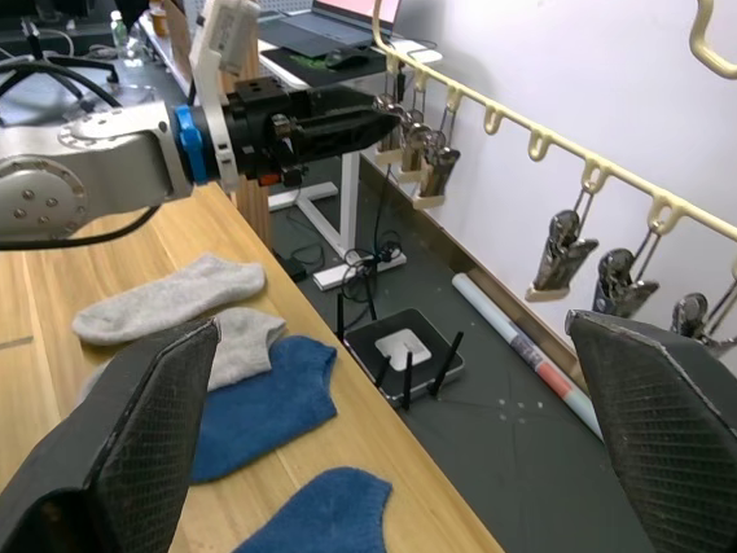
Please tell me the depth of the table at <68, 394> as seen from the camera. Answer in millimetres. 428 mm
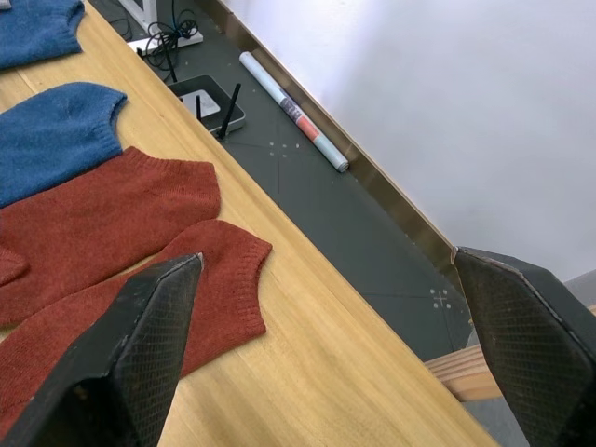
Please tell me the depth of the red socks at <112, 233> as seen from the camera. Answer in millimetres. 260 mm
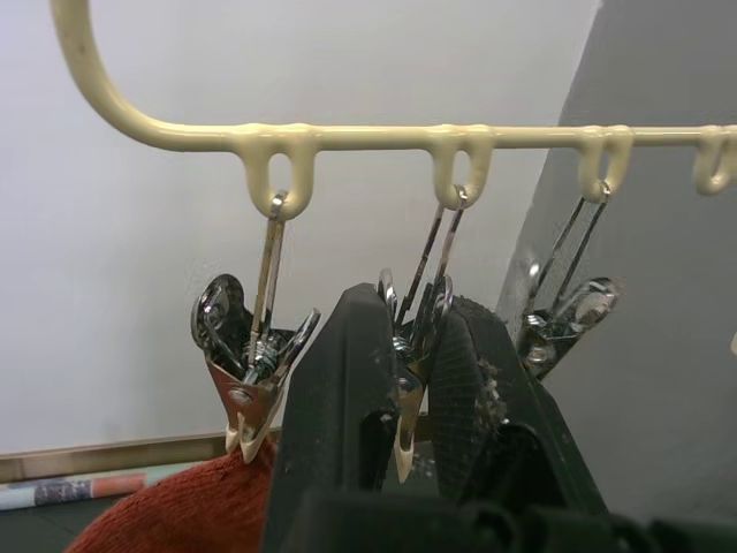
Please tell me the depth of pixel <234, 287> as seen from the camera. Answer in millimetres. 120 mm
